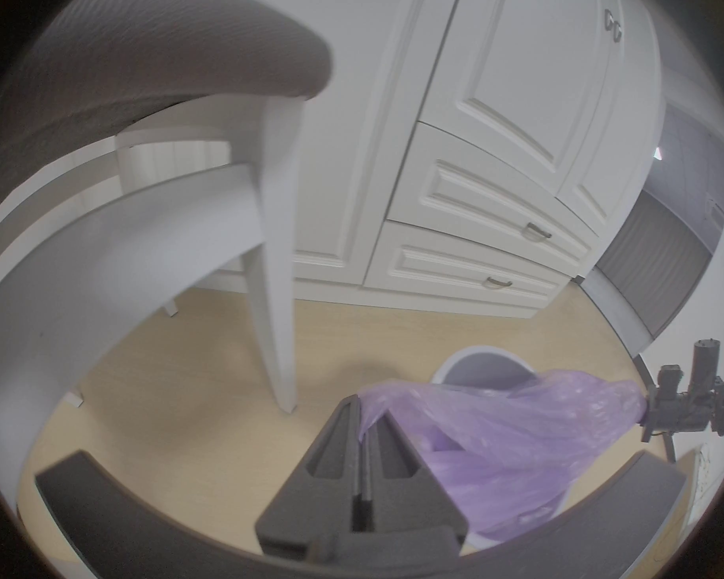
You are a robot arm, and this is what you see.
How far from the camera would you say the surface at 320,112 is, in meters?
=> 0.245 meters
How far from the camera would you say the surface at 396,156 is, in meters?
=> 0.303 meters
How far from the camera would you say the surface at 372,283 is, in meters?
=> 0.502 meters
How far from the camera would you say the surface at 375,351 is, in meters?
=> 0.474 meters
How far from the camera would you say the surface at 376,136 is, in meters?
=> 0.279 meters
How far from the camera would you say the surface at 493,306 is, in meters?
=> 0.640 meters
